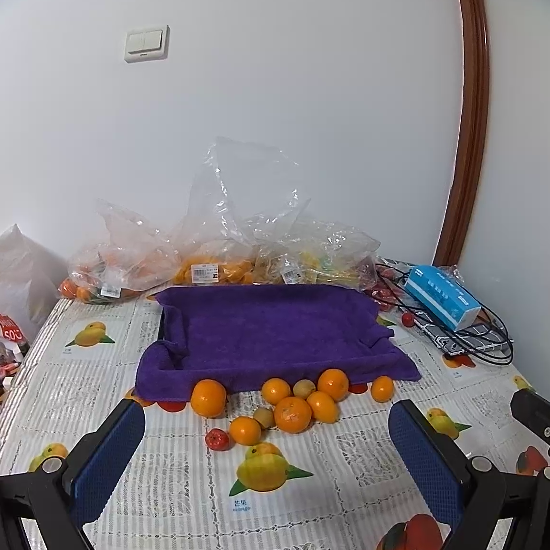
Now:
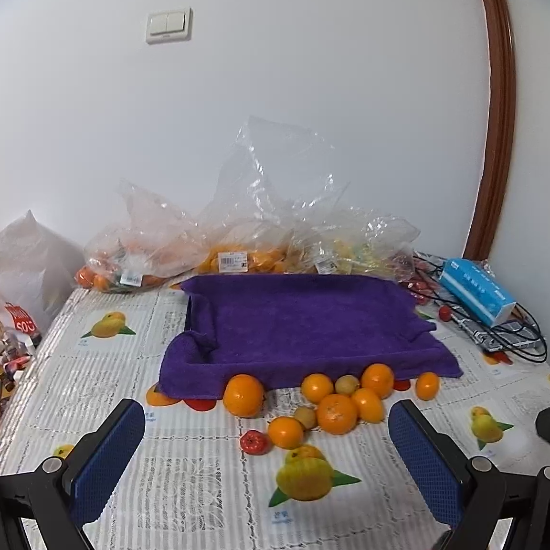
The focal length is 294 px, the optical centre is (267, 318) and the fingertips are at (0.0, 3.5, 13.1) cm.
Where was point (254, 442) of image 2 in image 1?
[217, 439]
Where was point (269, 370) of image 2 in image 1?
[233, 375]
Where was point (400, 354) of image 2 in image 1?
[356, 359]
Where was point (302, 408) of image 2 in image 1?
[261, 410]
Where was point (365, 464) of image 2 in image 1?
[319, 460]
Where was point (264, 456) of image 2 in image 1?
[227, 452]
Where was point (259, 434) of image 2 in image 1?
[222, 432]
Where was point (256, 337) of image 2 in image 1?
[224, 345]
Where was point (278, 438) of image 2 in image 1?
[238, 436]
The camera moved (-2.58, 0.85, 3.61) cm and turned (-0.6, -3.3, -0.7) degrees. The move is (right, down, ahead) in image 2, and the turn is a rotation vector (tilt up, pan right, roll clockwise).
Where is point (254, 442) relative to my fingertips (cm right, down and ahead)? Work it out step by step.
In image 1: (217, 439)
Lens distortion: too large to triangulate
Estimated depth ≈ 25.3 cm
Right of the camera ≈ -1.2 cm
Down from the camera ≈ 11.4 cm
From the fingertips = (right, down, depth) − fingertips = (-1.2, 11.4, 25.3) − (0.0, 3.5, 13.1) = (-1.2, 7.9, 12.2) cm
Between the fingers? no
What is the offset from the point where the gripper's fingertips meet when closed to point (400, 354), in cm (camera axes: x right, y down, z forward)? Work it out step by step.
In image 1: (356, 359)
Lens distortion: too large to triangulate
Estimated depth ≈ 33.5 cm
Right of the camera ≈ 16.4 cm
Down from the camera ≈ 4.4 cm
From the fingertips = (right, down, depth) − fingertips = (16.4, 4.4, 33.5) − (0.0, 3.5, 13.1) = (16.4, 0.9, 20.4) cm
Between the fingers? no
